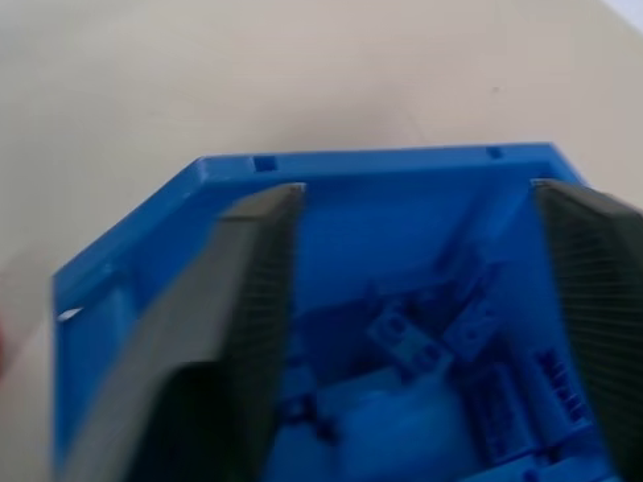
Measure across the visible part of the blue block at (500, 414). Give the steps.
Real size ~ 2.0 cm
Endpoints: (476, 425), (523, 405)
Size in the image = sqrt((523 - 476)**2 + (425 - 405)**2) = 51 px
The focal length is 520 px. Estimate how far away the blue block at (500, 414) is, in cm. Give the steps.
Distance = focal length * real size / size in the image = 520 * 2.0 / 51 = 20.4 cm
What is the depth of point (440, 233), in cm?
21.1
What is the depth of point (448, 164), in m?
0.183
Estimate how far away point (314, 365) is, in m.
0.201
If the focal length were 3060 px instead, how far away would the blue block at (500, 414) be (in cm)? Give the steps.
Distance = focal length * real size / size in the image = 3060 * 2.0 / 51 = 120.0 cm
